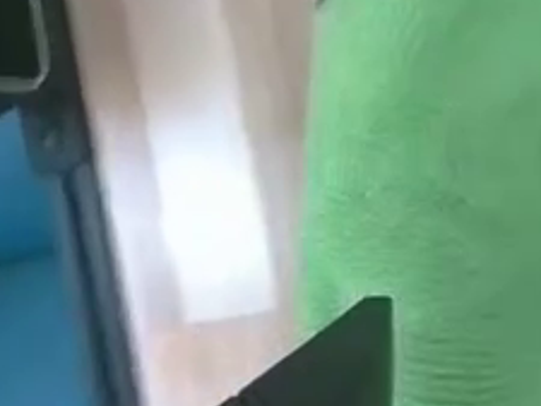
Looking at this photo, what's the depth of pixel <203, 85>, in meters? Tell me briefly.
Seen from the camera, pixel <203, 85> lies at a depth of 0.215 meters.
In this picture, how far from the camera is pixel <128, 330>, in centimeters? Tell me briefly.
Pixel <128, 330> sits 23.8 centimeters from the camera.
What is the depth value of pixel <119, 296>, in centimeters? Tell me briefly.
The distance from the camera to pixel <119, 296> is 23.9 centimeters.
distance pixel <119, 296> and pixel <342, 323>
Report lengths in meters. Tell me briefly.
Pixel <119, 296> and pixel <342, 323> are 0.153 meters apart.
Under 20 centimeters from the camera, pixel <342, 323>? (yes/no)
Yes.
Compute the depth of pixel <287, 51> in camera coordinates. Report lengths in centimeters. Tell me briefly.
Pixel <287, 51> has a depth from the camera of 19.6 centimeters.
